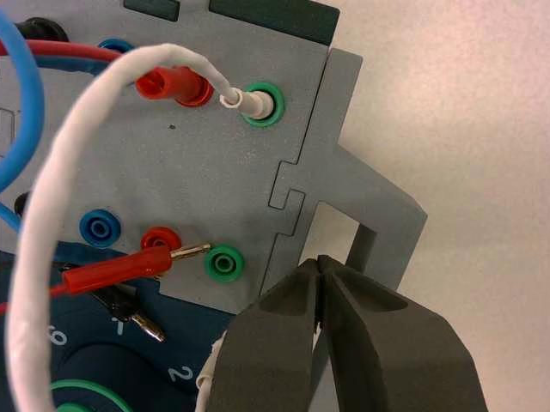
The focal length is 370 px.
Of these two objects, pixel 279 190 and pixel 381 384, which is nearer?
pixel 381 384

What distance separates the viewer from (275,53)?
4.30 inches

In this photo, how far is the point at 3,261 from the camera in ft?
0.473

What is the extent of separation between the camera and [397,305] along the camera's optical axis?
89 mm

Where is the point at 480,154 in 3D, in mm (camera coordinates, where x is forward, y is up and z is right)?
(195, 29, 114)

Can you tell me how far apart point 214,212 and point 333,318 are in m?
0.053

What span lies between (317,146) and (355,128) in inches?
3.52

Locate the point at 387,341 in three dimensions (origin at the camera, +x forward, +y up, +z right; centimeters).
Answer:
(7.3, -2.8, 2.3)

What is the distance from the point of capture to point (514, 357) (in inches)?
9.16

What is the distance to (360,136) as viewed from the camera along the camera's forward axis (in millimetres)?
199

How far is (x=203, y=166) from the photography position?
0.123 m

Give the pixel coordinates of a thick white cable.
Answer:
[64,164]

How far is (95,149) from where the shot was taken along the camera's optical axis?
12.5 cm

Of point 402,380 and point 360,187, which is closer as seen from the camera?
point 402,380

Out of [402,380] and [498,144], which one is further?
[498,144]

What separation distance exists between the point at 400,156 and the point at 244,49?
0.399 feet

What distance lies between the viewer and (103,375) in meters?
0.138

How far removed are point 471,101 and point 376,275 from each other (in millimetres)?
120
